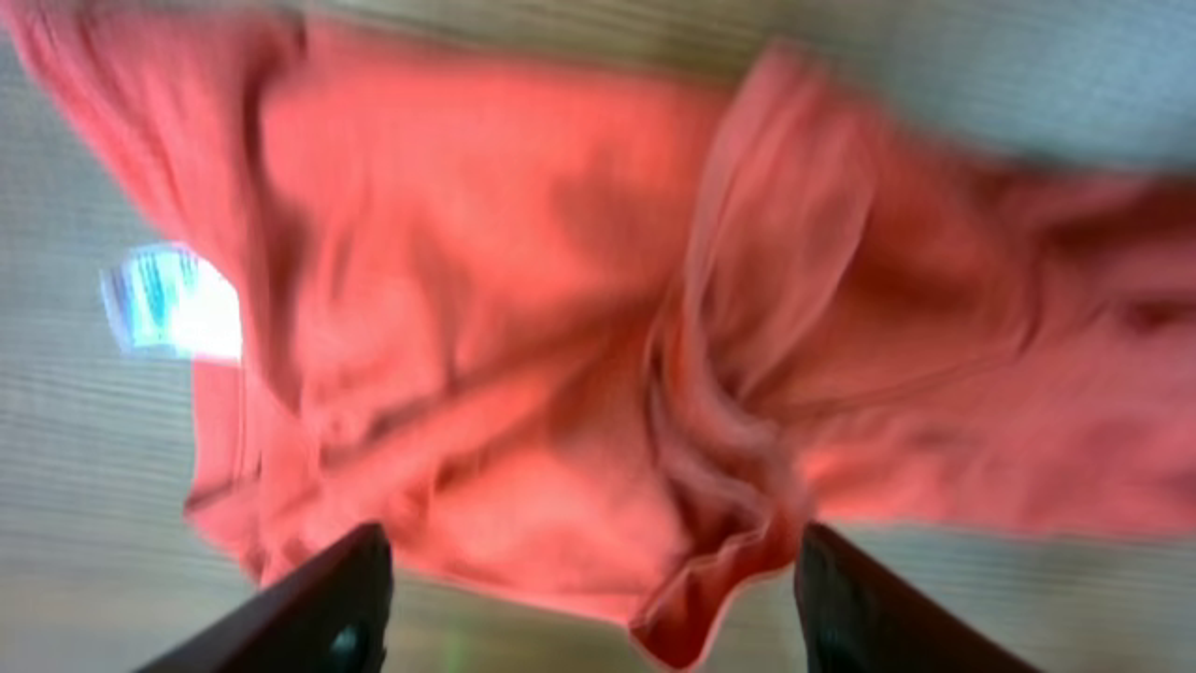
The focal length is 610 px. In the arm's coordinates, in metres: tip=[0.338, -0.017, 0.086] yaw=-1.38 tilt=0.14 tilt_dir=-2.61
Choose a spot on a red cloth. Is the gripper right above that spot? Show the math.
Red cloth: at (662, 315)
Spot straight below the gripper: (582, 292)
Error right in the picture ≈ 0.021 m
Error up in the picture ≈ -0.006 m
Picture right, in the arm's axes = (cos(yaw), sin(yaw)) = (cos(-1.38), sin(-1.38)) = (0.190, -0.982)
Picture up, in the arm's axes = (-sin(yaw), cos(yaw)) = (0.982, 0.190)
Move = error right · picture right + error up · picture up = 0.021 · (0.190, -0.982) + (-0.006) · (0.982, 0.190) = (-0.002, -0.022) m
Goal = tip + move = (0.338, -0.017) + (-0.002, -0.022) = (0.336, -0.039) m
Length of the move = √((-0.002)² + (-0.022)²) = 0.022 m
Lined up (within 0.02 m)? 0.022 ≥ 0.02, so no
